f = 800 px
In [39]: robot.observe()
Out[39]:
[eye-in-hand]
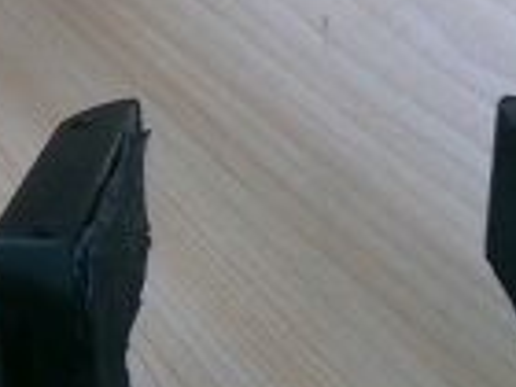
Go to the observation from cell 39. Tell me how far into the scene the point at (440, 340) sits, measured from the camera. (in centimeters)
20.7
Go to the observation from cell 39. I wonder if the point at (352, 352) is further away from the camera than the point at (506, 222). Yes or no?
Yes
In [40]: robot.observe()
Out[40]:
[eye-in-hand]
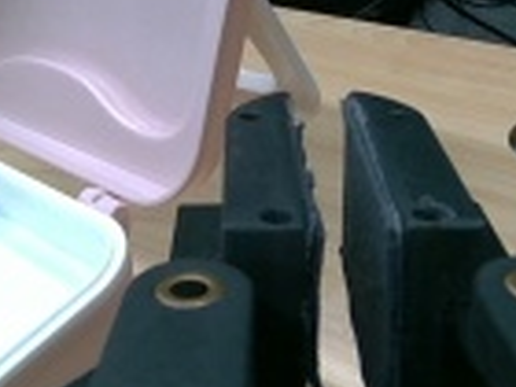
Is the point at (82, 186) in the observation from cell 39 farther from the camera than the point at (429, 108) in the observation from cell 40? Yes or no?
No
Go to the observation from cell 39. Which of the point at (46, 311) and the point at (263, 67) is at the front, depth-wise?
point at (46, 311)
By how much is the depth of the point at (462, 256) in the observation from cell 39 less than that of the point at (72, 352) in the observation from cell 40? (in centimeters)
3.7
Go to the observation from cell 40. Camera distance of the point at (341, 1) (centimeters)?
187.0
